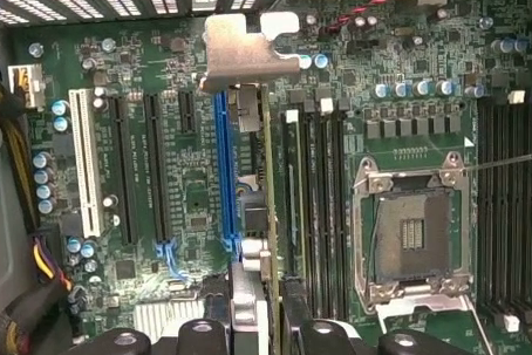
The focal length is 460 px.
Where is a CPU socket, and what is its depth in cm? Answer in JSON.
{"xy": [411, 251], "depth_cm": 29.3}
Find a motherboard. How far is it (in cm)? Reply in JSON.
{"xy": [162, 175], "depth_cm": 27.4}
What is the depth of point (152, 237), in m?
0.283
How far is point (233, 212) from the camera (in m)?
0.279
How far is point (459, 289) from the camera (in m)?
0.295
